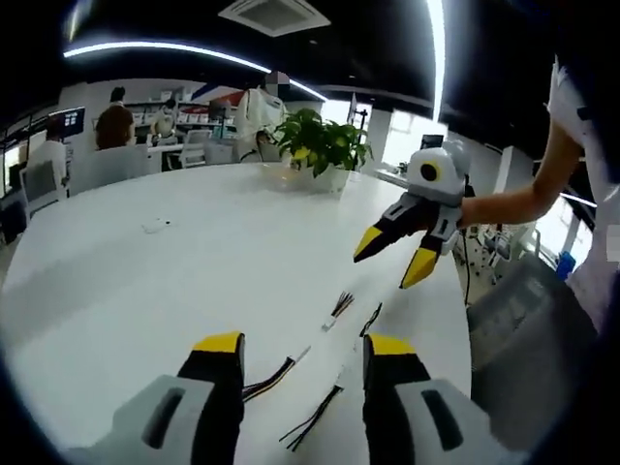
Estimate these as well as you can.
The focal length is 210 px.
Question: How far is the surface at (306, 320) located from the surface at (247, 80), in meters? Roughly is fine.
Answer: 6.02 m

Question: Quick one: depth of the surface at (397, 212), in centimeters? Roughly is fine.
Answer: 24 cm

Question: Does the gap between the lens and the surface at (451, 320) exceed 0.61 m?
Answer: no

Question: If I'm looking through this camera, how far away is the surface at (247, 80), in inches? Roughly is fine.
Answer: 160 in

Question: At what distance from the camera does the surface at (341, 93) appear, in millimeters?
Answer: 4394 mm

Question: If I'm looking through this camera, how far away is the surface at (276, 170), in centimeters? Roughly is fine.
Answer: 74 cm

